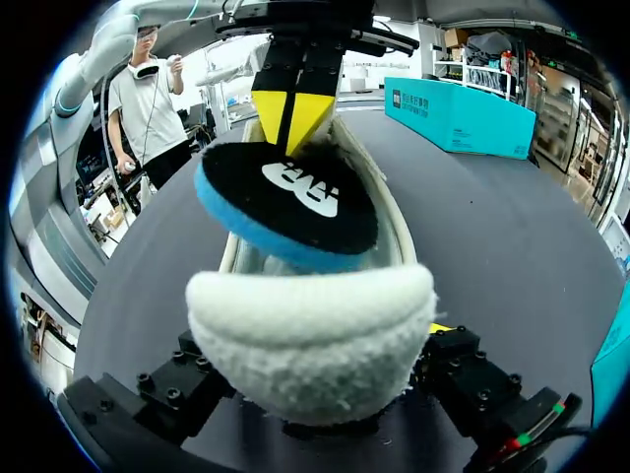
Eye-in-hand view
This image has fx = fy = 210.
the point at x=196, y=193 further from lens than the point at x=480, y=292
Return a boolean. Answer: True
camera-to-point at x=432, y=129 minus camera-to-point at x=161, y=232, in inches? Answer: 4.2
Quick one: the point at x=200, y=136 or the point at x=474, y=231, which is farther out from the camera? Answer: point at x=200, y=136
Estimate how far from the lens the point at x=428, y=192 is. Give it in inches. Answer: 9.1
